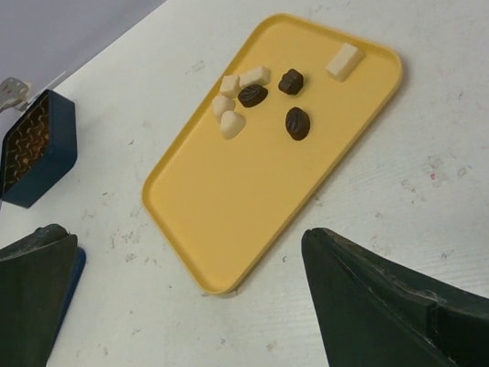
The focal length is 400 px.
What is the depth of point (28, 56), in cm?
90.8
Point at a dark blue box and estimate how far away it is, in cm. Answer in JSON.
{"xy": [38, 157], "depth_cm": 72.9}
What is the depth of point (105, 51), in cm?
83.2
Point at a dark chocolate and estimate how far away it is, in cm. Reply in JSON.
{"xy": [298, 121], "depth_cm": 41.4}
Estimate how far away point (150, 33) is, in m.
0.725
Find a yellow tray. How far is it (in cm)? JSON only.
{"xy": [227, 187], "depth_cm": 46.7}
